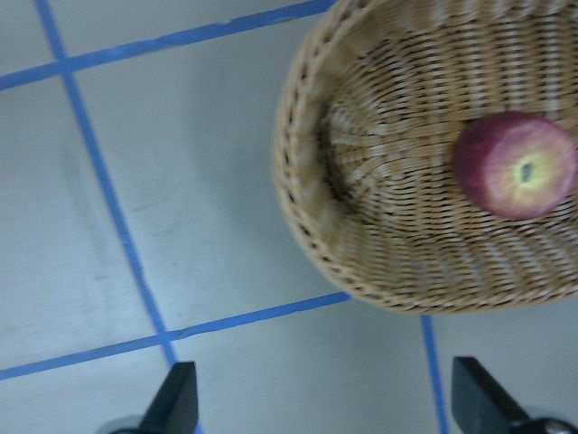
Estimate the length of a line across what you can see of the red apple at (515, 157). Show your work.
Real size ≈ 7.1 cm
Edges: (515, 112), (515, 219)
Size in the image = 219 − 112 = 107 px
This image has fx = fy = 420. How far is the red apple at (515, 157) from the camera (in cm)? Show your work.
Distance = focal length × real size / size in the image = 420 × 7.1 / 107 = 27.9 cm
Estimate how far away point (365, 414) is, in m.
0.41
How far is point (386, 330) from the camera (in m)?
0.39
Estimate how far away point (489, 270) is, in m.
0.33
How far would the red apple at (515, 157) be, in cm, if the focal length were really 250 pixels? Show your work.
Distance = focal length × real size / size in the image = 250 × 7.1 / 107 = 16.6 cm
